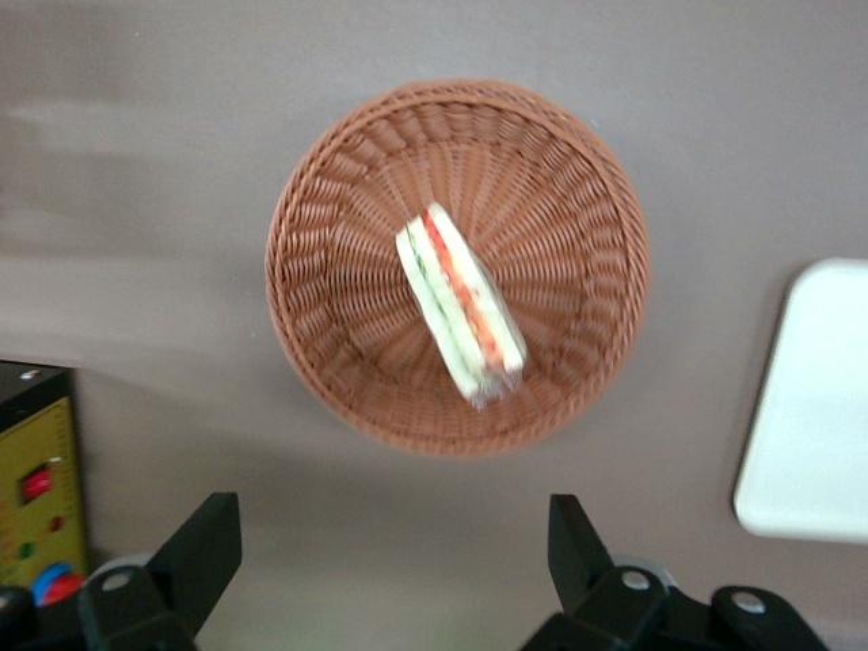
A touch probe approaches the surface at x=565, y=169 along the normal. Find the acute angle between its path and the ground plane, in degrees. 26
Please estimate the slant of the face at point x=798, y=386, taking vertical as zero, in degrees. 90
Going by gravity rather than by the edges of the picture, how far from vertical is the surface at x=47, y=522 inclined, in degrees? 0
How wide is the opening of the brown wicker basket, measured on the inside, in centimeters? 27.3
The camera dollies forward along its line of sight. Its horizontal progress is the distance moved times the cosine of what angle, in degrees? 74
